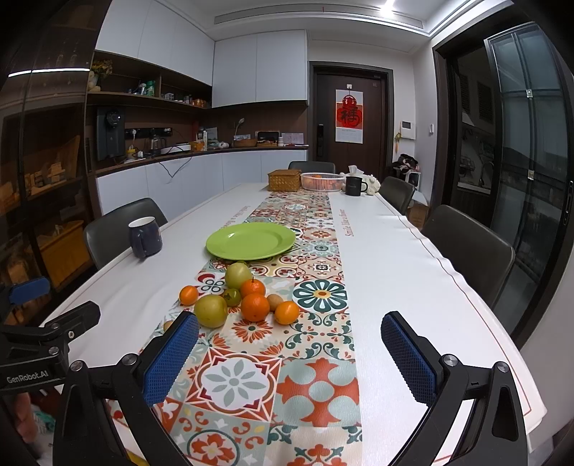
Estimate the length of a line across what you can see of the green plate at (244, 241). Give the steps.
Physical span ≈ 21.3 cm
Opposite edges: (205, 244), (295, 238)
Span in the image = √((295 − 205)² + (244 − 238)²) = 90 px
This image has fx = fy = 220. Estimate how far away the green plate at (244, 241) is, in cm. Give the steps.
Distance = focal length × physical span / span in the image = 220 × 21.3 / 90 = 52.1 cm
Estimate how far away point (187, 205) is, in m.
1.572
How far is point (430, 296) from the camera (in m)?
0.345
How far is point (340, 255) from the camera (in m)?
0.491
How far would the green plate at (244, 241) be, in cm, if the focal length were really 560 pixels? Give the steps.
Distance = focal length × physical span / span in the image = 560 × 21.3 / 90 = 132.5 cm
